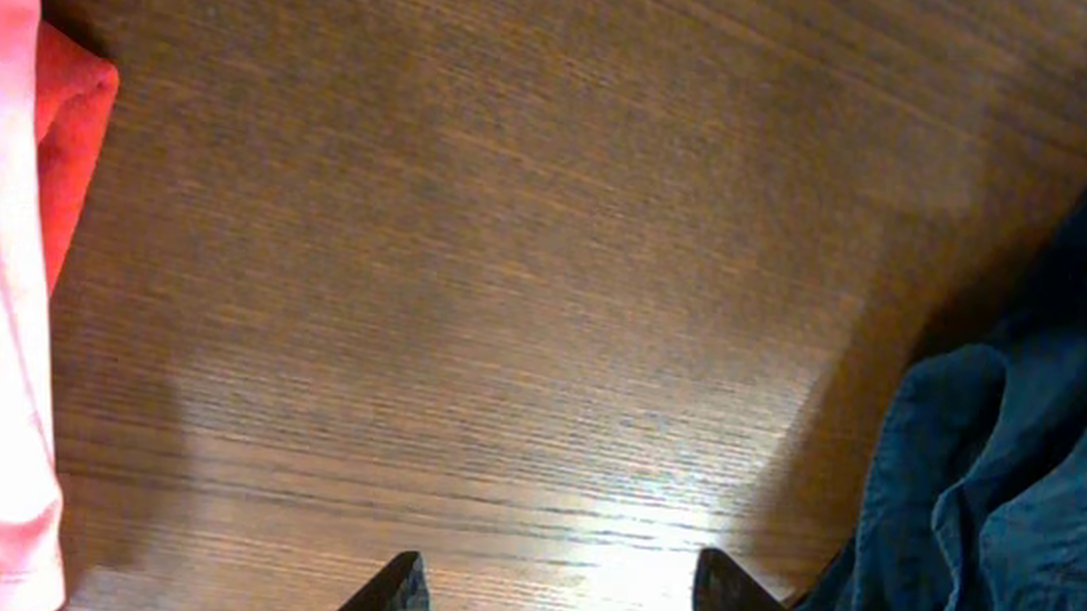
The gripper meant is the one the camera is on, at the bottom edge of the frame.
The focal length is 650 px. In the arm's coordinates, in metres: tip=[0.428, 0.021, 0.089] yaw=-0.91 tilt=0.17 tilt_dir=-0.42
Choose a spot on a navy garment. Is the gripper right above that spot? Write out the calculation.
Navy garment: at (1006, 600)
Going straight down, the gripper lands at: (511, 346)
Gap right in the picture ≈ 0.157 m
Gap up in the picture ≈ -0.083 m
Picture right, in the arm's axes = (cos(yaw), sin(yaw)) = (cos(-0.91), sin(-0.91)) = (0.614, -0.790)
Picture up, in the arm's axes = (-sin(yaw), cos(yaw)) = (0.790, 0.614)
Move = gap right * picture right + gap up * picture up = 0.157 * (0.614, -0.790) + (-0.083) * (0.790, 0.614) = (0.031, -0.175) m
Target = tip + move = (0.428, 0.021) + (0.031, -0.175) = (0.459, -0.154) m
Distance to move = sqrt(0.031^2 + (-0.175)^2) = 0.178 m
Lined up (within 0.02 m)? 0.178 >= 0.02, so no
